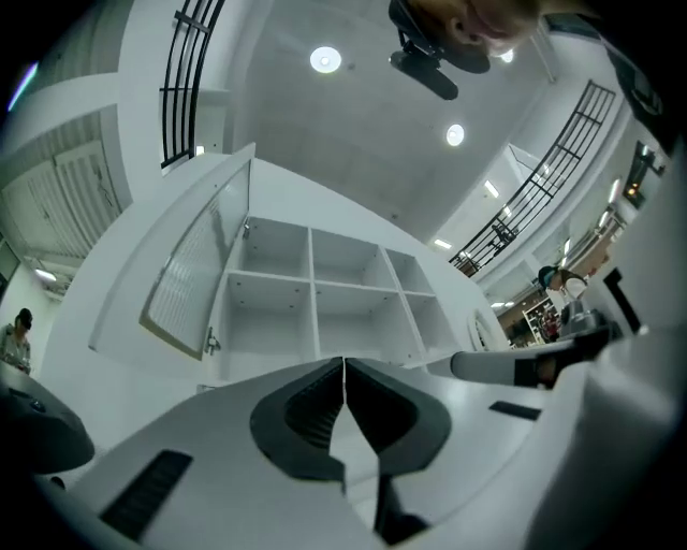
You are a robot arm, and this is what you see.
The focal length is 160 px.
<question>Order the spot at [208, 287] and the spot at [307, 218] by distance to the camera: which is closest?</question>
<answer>spot at [208, 287]</answer>
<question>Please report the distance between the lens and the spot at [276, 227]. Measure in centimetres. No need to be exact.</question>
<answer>69</answer>
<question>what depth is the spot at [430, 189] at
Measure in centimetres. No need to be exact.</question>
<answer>439</answer>
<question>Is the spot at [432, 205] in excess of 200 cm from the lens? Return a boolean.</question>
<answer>True</answer>
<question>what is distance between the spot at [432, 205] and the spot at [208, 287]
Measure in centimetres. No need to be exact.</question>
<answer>598</answer>
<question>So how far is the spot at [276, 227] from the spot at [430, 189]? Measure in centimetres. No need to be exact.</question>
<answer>546</answer>
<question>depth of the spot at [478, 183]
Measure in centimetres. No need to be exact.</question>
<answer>379</answer>
